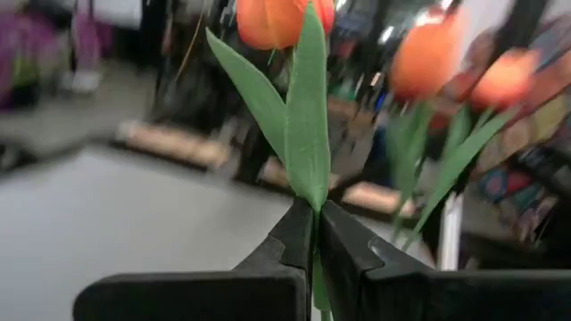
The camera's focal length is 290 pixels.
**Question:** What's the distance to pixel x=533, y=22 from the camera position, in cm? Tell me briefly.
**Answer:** The range from the camera to pixel x=533, y=22 is 38.8 cm.

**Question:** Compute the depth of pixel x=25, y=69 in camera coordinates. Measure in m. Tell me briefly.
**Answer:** The range from the camera to pixel x=25, y=69 is 2.730 m.

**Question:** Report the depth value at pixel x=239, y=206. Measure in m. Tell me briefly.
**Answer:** The camera is separated from pixel x=239, y=206 by 0.527 m.

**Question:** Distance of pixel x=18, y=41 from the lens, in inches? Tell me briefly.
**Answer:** Measured from the camera, pixel x=18, y=41 is 102.9 in away.

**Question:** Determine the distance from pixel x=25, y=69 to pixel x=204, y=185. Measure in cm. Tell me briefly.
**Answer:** Pixel x=25, y=69 and pixel x=204, y=185 are 332.0 cm apart.

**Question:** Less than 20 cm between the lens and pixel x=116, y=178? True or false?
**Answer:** false

